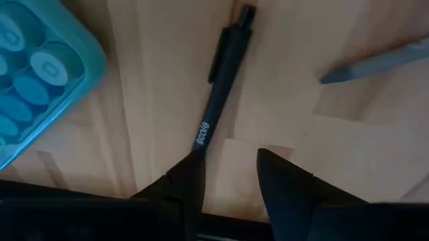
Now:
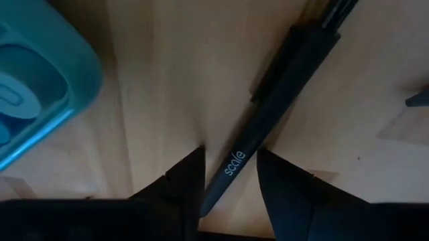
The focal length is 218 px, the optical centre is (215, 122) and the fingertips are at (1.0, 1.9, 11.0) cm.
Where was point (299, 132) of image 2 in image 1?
[252, 109]
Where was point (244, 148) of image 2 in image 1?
[208, 120]
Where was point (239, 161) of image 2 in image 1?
[206, 131]
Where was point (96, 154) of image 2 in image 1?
[104, 131]
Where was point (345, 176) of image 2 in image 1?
[299, 151]
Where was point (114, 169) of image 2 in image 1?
[117, 145]
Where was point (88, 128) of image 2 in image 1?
[98, 107]
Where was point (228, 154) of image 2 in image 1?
[201, 128]
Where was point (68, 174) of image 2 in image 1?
[84, 150]
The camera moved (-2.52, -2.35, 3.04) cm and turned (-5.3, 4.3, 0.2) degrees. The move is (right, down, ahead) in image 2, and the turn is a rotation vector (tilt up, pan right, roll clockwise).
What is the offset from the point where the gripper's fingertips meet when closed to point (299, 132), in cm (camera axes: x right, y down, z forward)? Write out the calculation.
Same point in image 1: (252, 109)
Lens distortion: small
Corrected for the turn = (252, 109) rotated by (5.3, -4.3, -0.2) degrees = (236, 89)
Parallax in x = 236 - 299 = -63 px
Pixels from centre = 236 - 215 = 21 px
Depth = (focal length * move right - pixels from centre * move ahead) / parallax = (218 * (-2.52) - 21 * 3.04) / (-63) = (-549.36 - 63.84) / (-63) = -613.2 / (-63) = 9.7 cm
Right of the camera = (x - centre x) * depth / focal length = (299 - 215) * 9.7 / 218 = 3.7 cm
Down from the camera = (y - centre y) * depth / focal length = (132 - 122) * 9.7 / 218 = 0.4 cm
Offset = (right, down, depth) - fingertips = (3.7, 0.4, 9.7) - (1.0, 1.9, 11.0) = (2.7, -1.5, -1.3) cm
Is that point where the fingertips would close? maybe
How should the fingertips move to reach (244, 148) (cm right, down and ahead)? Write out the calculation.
Same point in image 1: (208, 120)
Lens distortion: small
Corrected for the turn = (208, 120) rotated by (5.3, -4.3, -0.2) degrees = (191, 100)
Parallax in x = 191 - 244 = -53 px
Pixels from centre = 191 - 215 = -24 px
Depth = (focal length * move right - pixels from centre * move ahead) / parallax = (218 * (-2.52) - (-24) * 3.04) / (-53) = (-549.36 - (-72.96)) / (-53) = -476.4 / (-53) = 9.0 cm
Right of the camera = (x - centre x) * depth / focal length = (244 - 215) * 9.0 / 218 = 1.2 cm
Down from the camera = (y - centre y) * depth / focal length = (148 - 122) * 9.0 / 218 = 1.1 cm
Offset = (right, down, depth) - fingertips = (1.2, 1.1, 9.0) - (1.0, 1.9, 11.0) = (0.2, -0.8, -2.0) cm
Is that point where the fingertips would close? maybe
